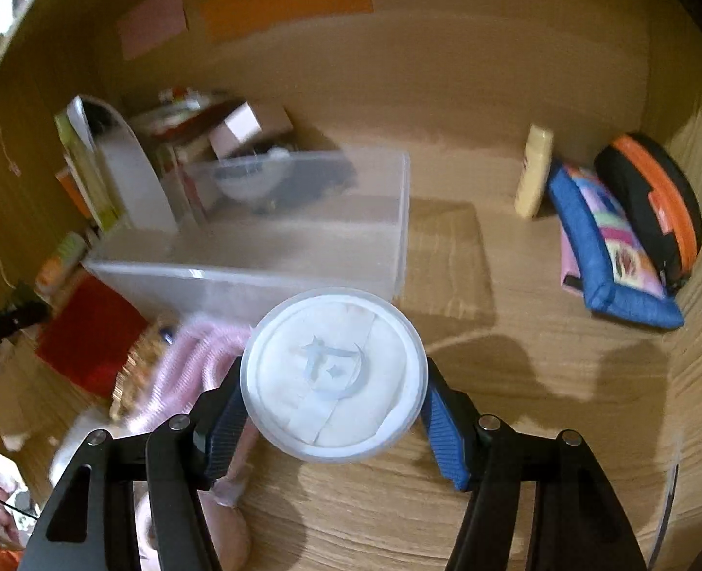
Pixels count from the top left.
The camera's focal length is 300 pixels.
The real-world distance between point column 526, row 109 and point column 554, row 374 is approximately 26.1 centimetres.
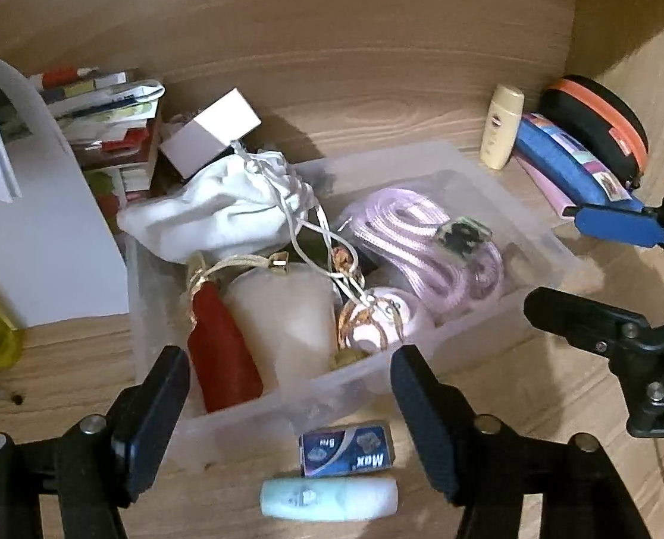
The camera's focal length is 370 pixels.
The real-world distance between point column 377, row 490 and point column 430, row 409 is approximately 11.0 centimetres.
